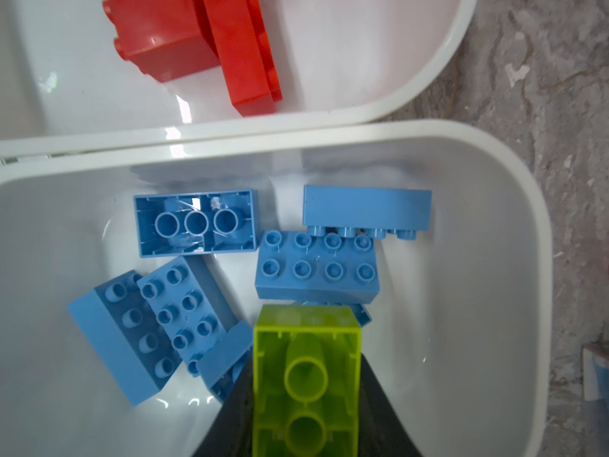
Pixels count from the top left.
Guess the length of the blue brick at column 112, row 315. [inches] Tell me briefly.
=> Looks like 2.5 inches.
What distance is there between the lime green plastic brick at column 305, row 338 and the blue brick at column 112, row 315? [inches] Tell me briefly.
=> I get 4.6 inches.
